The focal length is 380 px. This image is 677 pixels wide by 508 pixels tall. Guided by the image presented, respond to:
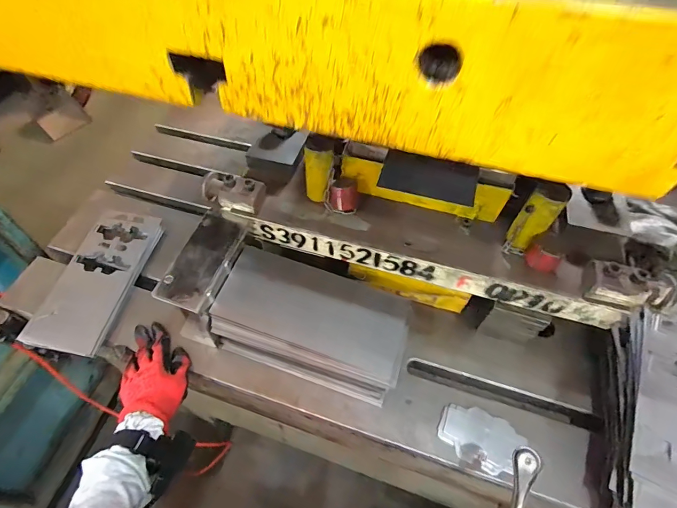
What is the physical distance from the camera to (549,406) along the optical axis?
56.4cm

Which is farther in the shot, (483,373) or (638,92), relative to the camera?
(483,373)

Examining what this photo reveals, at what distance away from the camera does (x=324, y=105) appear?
244mm

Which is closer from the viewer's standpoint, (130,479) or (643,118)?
(643,118)

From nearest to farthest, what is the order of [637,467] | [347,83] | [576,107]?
[576,107] → [347,83] → [637,467]

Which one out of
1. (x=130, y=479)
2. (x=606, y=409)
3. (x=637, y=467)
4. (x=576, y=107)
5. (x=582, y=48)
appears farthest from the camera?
(x=606, y=409)

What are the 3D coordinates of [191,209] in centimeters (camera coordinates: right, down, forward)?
(-29.8, -9.0, 75.7)

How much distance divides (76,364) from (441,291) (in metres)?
1.233

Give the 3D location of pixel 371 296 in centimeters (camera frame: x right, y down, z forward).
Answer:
(4.6, 6.1, 54.1)

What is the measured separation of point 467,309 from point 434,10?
50.4 cm

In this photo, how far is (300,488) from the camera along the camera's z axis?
1.204 meters

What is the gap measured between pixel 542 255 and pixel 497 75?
0.370 metres

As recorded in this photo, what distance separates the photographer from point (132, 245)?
67.0cm

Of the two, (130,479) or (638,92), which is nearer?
(638,92)

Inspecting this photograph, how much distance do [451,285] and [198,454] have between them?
1.158 metres

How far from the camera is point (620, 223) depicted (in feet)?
1.794

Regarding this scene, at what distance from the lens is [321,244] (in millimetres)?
569

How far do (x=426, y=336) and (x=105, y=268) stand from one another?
0.563 metres

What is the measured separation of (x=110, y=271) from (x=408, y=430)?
55.6cm

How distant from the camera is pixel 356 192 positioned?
22.92 inches

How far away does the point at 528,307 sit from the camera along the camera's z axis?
21.56 inches

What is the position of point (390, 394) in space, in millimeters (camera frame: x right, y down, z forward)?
(74, 206, 551)

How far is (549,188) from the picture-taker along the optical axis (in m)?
0.486
